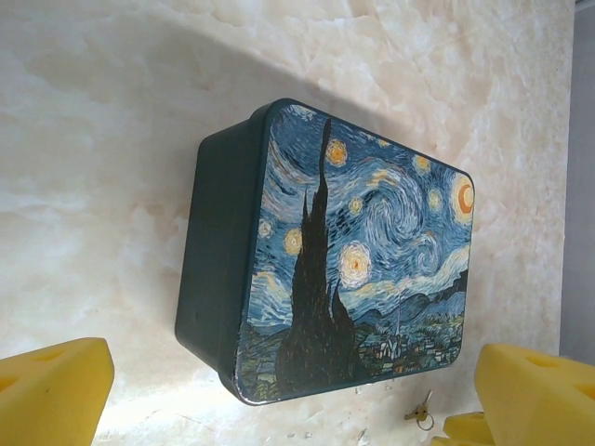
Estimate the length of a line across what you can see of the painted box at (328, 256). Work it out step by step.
Actual size ~ 12.7 cm
Edges: (311, 394), (345, 122)
Size in pixels = sqrt((345 - 311)**2 + (394 - 122)**2) = 274 px
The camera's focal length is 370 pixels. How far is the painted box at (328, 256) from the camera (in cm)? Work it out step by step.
Depth = focal length * actual size / size in pixels = 370 * 12.7 / 274 = 17.1 cm
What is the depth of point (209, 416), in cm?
21.6
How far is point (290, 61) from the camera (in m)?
0.25
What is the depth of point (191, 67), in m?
0.20
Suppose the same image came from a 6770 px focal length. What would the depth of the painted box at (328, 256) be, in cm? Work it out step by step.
Depth = focal length * actual size / size in pixels = 6770 * 12.7 / 274 = 313.8 cm
